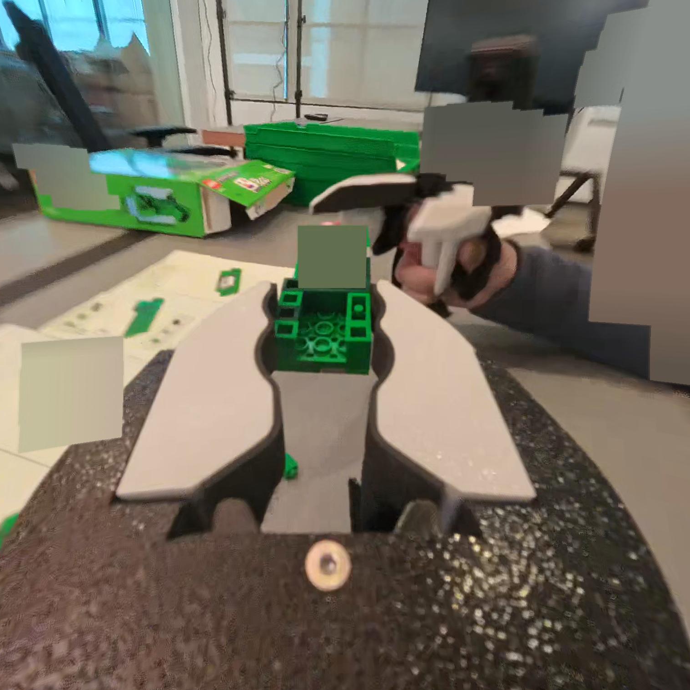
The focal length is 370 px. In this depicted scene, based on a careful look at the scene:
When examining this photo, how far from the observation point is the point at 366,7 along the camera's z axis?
10.579 feet

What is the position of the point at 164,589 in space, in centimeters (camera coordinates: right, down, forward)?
(-2.4, 3.1, 4.9)

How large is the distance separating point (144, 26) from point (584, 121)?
4575mm

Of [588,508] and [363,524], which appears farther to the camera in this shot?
[363,524]

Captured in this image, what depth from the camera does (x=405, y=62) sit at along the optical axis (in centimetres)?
342.3

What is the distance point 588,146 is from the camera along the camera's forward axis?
3490mm

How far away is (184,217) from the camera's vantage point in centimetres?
47.4

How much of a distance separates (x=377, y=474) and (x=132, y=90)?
15.323 ft

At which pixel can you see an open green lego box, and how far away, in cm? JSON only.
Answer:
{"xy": [166, 196], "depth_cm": 46.0}

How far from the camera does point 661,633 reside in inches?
2.11

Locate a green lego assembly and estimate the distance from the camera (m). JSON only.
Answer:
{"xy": [323, 339], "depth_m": 0.126}

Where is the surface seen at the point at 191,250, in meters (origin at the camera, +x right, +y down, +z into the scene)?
(-0.201, -0.124, 0.454)

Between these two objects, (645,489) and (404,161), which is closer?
(645,489)

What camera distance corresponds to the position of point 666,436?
10.55 inches

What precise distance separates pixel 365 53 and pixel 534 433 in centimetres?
447.9

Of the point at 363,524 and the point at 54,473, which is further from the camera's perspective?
the point at 363,524

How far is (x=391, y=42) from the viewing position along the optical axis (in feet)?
10.983

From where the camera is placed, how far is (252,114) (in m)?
3.853

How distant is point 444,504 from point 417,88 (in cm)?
301.1
